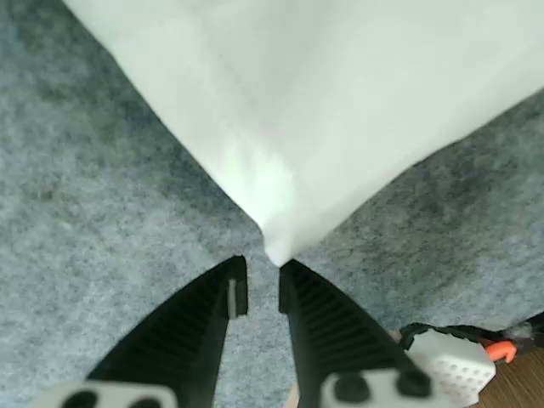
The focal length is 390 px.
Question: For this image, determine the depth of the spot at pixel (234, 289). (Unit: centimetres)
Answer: The spot at pixel (234, 289) sits about 10.7 cm away.

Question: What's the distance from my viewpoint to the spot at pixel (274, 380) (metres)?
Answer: Somewhere near 0.187 m.

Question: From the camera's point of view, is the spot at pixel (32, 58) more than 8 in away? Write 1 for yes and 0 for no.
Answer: 0

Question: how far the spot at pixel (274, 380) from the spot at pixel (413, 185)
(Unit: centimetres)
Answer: About 11.7 cm.

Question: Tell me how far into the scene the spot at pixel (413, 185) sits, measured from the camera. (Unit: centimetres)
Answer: I'd estimate 13.0 cm.

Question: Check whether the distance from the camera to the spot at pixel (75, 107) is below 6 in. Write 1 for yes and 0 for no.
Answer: 1

